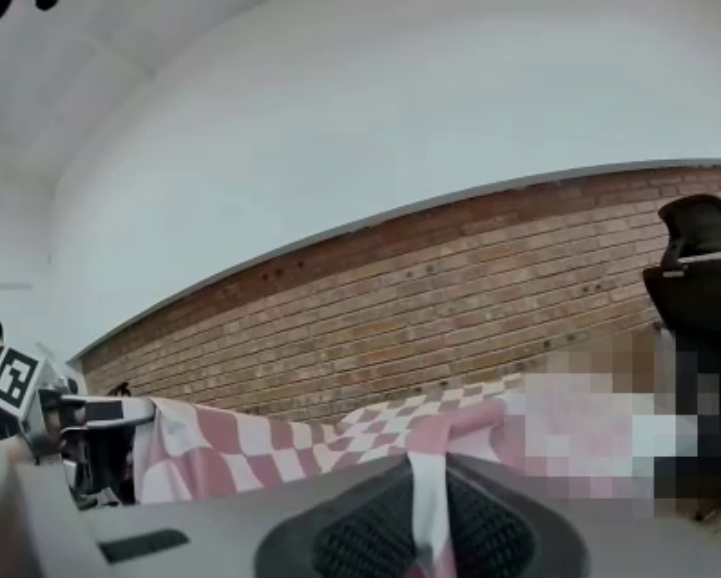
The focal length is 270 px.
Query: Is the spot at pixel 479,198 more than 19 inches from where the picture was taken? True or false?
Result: true
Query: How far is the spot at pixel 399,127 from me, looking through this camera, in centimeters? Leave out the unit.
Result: 101.1
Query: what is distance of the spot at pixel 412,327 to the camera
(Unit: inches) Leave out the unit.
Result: 43.0
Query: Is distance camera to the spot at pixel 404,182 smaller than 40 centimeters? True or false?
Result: false
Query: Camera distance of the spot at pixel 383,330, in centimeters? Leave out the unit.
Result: 113.0
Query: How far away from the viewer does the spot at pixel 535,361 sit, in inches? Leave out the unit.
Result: 36.3
